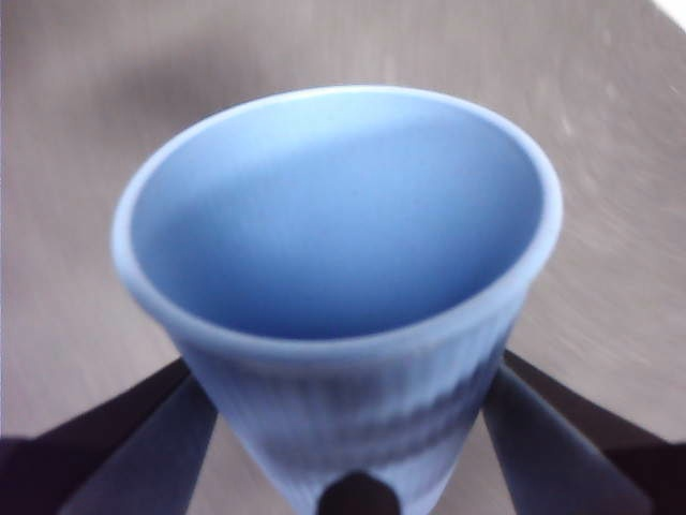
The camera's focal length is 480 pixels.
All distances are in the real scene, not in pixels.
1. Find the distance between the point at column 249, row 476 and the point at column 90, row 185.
around 15.7 centimetres
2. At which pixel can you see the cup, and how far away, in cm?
column 343, row 291, 14.9 centimetres
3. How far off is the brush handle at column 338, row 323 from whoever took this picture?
I can't spot any brush handle.
